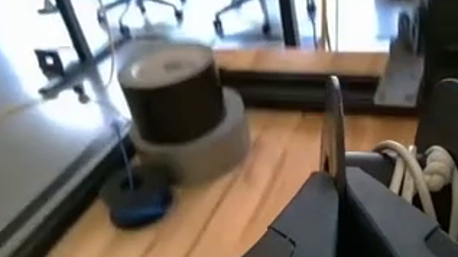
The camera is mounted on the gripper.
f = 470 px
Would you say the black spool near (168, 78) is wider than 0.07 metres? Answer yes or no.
yes
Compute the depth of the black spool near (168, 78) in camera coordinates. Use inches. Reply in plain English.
The black spool near (168, 78) has a depth from the camera of 18.8 inches.
